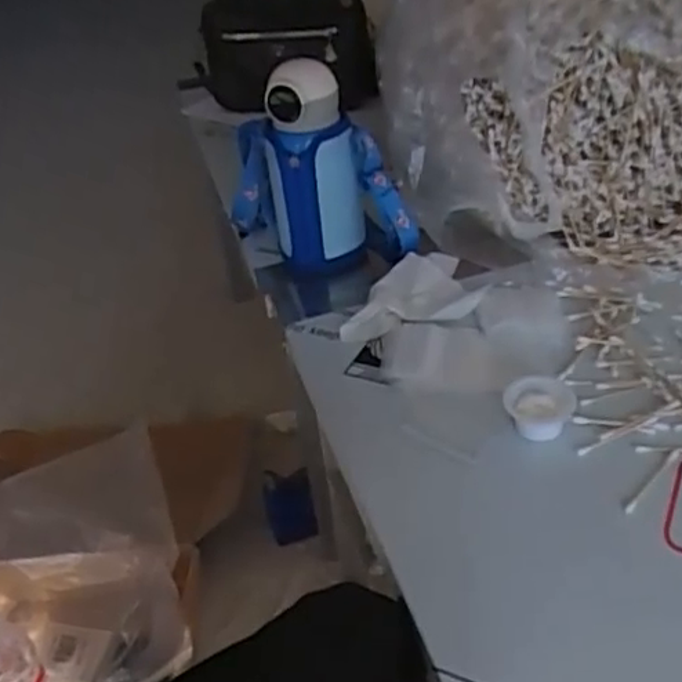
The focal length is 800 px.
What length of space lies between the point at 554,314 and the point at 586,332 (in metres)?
0.04

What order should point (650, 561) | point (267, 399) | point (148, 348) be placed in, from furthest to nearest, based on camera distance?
point (148, 348) > point (267, 399) > point (650, 561)

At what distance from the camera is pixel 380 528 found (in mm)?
585

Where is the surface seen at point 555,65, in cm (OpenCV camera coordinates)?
(20.5, -26.3, 74.3)

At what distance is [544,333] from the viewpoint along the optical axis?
691 mm

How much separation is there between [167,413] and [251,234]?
1.946ft

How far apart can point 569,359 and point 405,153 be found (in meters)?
0.28

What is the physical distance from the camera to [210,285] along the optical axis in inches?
78.95

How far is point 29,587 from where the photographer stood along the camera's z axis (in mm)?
1068

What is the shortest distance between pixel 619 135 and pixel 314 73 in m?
0.31

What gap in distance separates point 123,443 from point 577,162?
0.70 m

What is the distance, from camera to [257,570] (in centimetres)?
114.0

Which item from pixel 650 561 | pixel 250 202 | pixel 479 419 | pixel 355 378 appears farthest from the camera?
pixel 250 202

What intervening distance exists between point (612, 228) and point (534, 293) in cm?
12.4

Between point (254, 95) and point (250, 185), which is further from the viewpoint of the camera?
point (254, 95)

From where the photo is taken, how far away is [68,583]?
42.07 inches

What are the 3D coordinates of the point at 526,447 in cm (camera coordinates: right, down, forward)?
(14.0, 8.1, 59.8)

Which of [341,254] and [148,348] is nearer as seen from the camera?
[341,254]

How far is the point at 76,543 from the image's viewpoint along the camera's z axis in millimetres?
1058

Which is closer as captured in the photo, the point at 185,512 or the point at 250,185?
the point at 250,185

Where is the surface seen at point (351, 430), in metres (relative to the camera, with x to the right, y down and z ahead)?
(0.009, 0.073, 0.654)

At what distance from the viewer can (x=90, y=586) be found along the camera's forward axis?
3.504 ft

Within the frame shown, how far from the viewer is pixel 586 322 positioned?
0.70 metres
